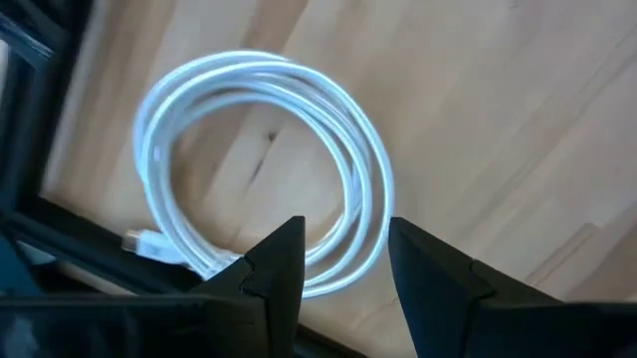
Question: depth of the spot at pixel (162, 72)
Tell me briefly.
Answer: The depth of the spot at pixel (162, 72) is 183 millimeters.

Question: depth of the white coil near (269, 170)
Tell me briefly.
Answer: The depth of the white coil near (269, 170) is 201 millimeters.

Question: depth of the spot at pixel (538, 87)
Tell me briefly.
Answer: The depth of the spot at pixel (538, 87) is 173 millimeters.

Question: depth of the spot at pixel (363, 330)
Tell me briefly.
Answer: The depth of the spot at pixel (363, 330) is 244 millimeters.

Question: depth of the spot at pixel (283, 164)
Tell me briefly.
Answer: The depth of the spot at pixel (283, 164) is 199 millimeters.

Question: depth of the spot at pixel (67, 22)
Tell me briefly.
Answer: The depth of the spot at pixel (67, 22) is 166 millimeters.

